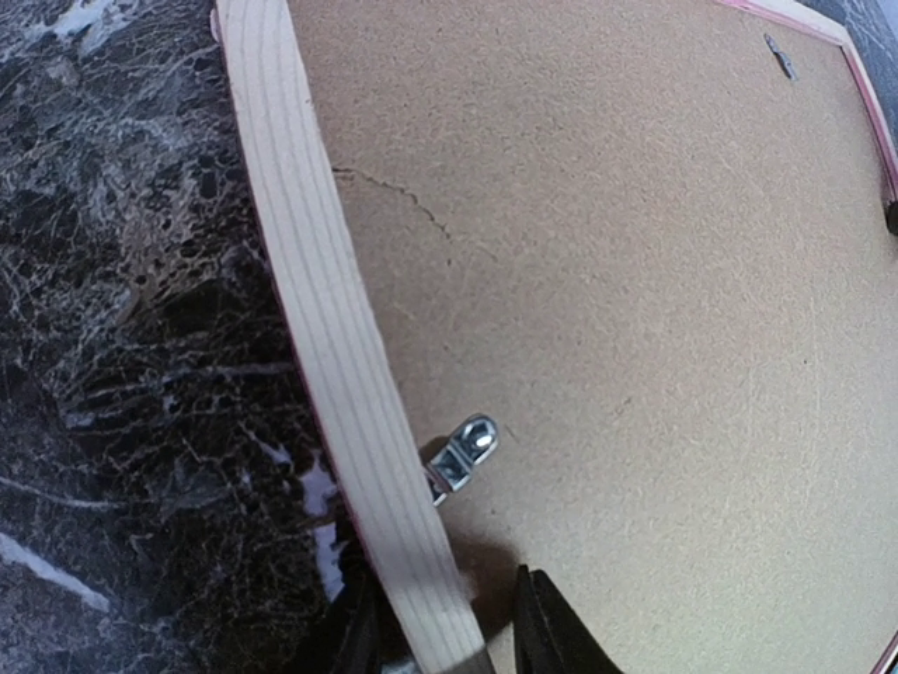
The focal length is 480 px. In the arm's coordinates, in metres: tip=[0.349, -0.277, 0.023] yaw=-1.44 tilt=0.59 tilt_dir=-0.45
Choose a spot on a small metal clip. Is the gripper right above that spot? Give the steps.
Small metal clip: pixel (472, 443)
Going straight down, the gripper lands at: (448, 594)
Error right in the image ≈ 0.007 m
Error up in the image ≈ 0.032 m
Image right, in the arm's axes = (cos(yaw), sin(yaw)) = (cos(-1.44), sin(-1.44)) = (0.130, -0.991)
Image up, in the arm's axes = (-sin(yaw), cos(yaw)) = (0.991, 0.130)
Move = error right × image right + error up × image up = 0.007 × (0.130, -0.991) + 0.032 × (0.991, 0.130) = (0.033, -0.003) m
New position = tip + move = (0.349, -0.277) + (0.033, -0.003) = (0.382, -0.280) m
Distance to move = √(0.033² + (-0.003)²) = 0.033 m
Lined up (within 0.02 m)? 0.033 ≥ 0.02, so no
